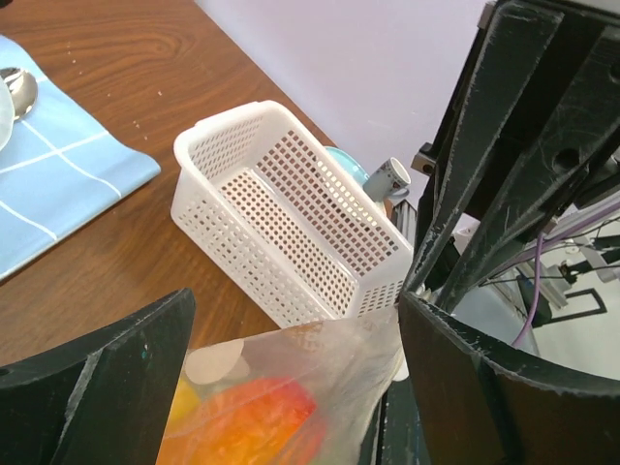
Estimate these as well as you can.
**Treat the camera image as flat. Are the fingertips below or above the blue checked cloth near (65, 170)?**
Below.

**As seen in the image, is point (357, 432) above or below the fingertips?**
Below.

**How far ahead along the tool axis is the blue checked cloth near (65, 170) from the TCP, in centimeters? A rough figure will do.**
22 centimeters.

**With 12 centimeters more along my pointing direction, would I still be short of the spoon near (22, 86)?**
Yes.

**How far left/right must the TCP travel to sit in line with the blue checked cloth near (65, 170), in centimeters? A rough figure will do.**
Left 24 centimeters.

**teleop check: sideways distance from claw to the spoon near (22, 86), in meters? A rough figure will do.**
Left 0.28 meters.

